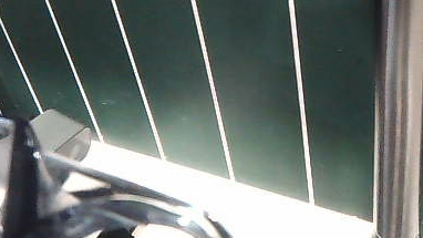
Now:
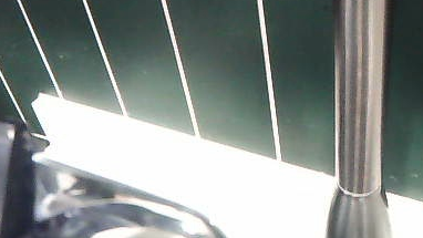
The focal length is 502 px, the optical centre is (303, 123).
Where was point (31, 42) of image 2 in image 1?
[76, 89]
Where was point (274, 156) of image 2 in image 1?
[307, 200]
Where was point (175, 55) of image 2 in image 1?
[214, 104]
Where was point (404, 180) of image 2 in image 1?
out of view
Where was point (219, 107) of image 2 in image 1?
[255, 153]
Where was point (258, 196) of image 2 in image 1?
out of view
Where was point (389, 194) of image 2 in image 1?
out of view
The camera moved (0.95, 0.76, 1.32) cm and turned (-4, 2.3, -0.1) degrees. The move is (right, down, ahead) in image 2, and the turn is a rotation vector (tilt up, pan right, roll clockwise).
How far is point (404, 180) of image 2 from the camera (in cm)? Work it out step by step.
Same point in image 1: out of view, so can't triangulate
Depth ≈ 35.1 cm
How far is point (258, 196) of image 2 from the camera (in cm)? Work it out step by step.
Same point in image 1: out of view, so can't triangulate
Depth ≈ 41.6 cm
